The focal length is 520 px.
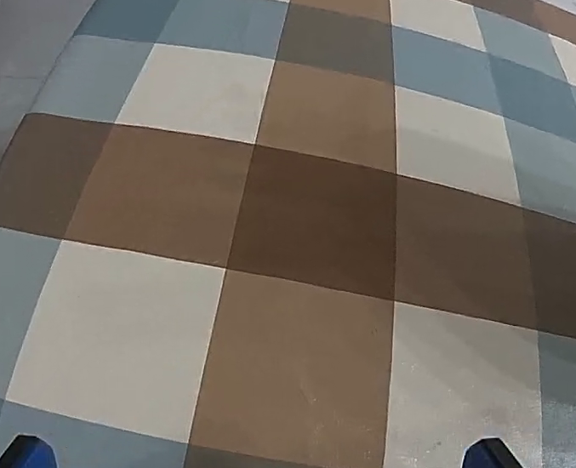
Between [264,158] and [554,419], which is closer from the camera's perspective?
[554,419]

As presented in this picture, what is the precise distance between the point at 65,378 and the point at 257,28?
0.207 meters

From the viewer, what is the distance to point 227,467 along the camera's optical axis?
0.481 ft

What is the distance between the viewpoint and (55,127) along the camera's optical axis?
0.214 metres

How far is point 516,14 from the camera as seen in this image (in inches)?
13.62

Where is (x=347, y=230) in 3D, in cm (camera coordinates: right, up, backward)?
(2.3, 0.2, -20.3)

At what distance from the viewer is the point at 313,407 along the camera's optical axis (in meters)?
0.162

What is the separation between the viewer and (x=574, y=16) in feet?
1.229

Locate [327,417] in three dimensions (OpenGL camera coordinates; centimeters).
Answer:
(1.3, -5.8, -16.0)

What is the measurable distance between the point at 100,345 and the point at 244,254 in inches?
2.39

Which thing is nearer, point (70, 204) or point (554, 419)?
point (554, 419)

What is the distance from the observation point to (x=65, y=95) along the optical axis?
8.91 inches

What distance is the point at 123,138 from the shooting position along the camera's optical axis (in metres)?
0.215

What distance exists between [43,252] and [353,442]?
0.128 meters

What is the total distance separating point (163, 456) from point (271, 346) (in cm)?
5.1

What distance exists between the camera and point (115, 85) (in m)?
0.234

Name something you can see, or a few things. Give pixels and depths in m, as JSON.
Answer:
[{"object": "checked cloth", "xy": [301, 236], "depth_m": 0.198}]

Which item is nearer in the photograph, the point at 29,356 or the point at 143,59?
the point at 29,356
